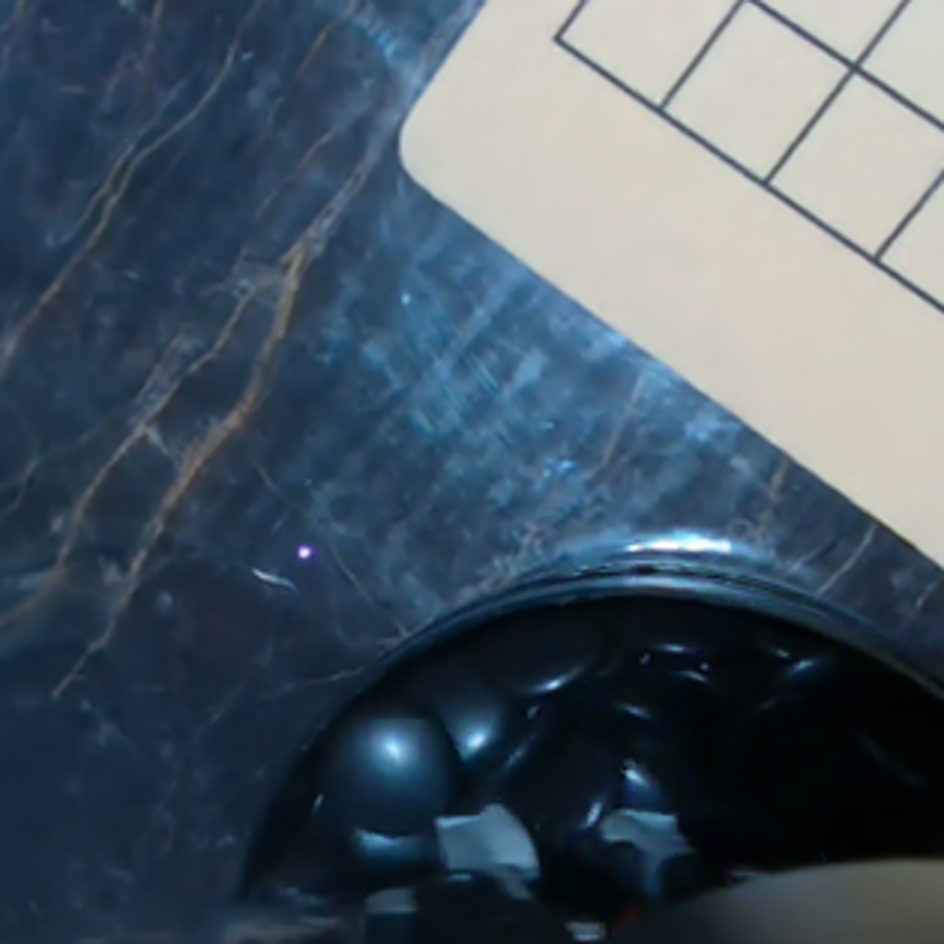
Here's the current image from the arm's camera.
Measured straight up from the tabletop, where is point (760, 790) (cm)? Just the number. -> 5.1
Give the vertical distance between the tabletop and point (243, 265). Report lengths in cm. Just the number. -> 0.0
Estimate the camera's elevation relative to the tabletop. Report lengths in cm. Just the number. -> 25.2
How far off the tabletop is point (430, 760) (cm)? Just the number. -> 4.6
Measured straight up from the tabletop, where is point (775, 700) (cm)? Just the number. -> 5.0
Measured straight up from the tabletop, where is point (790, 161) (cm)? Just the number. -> 0.0
